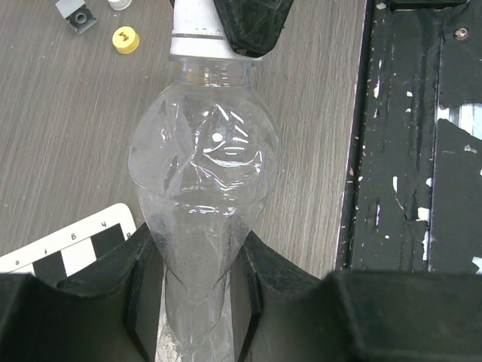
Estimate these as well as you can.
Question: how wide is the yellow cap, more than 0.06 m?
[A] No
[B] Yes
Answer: A

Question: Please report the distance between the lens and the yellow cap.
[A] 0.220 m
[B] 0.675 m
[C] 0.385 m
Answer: C

